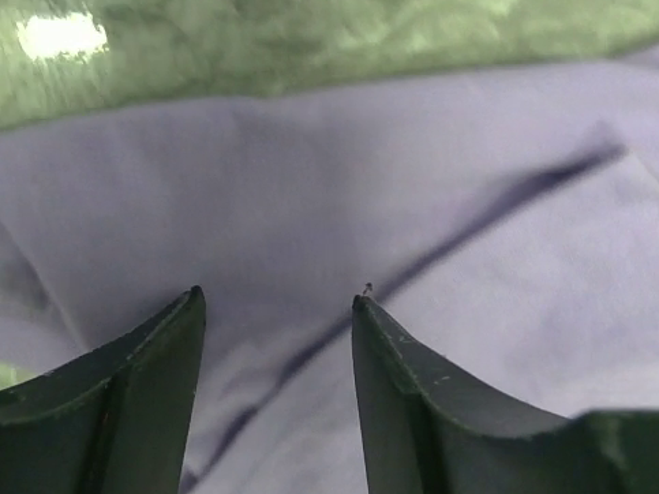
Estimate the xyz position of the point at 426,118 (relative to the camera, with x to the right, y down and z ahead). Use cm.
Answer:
(2.7, -3.6, 15.1)

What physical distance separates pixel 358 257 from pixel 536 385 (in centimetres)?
8.2

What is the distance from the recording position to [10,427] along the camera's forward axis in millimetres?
50

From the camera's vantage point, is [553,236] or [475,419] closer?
[475,419]

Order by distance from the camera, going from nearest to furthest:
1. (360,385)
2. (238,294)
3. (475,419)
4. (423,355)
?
1. (475,419)
2. (423,355)
3. (360,385)
4. (238,294)

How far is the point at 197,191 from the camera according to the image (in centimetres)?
14.1

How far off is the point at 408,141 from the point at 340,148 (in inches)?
0.78

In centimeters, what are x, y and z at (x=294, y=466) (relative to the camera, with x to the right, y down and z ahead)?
(-1.2, 7.3, 17.8)

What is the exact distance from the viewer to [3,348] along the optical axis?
0.479 ft

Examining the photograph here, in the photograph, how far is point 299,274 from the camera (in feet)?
0.512

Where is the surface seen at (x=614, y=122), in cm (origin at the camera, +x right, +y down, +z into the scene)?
(8.4, -3.7, 16.1)

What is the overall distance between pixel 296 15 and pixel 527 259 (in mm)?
100

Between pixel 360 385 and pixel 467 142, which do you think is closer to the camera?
pixel 360 385

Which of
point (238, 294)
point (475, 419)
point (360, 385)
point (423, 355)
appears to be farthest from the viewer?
point (238, 294)

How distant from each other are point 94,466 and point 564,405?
170 mm

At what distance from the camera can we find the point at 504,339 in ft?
0.587

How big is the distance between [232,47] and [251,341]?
0.274 ft

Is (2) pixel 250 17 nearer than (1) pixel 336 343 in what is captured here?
Yes

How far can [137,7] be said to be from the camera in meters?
0.124

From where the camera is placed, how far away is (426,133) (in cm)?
15.2

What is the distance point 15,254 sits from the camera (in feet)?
0.444

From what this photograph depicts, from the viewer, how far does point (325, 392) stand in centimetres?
17.2

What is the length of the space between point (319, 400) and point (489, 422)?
4.37 inches
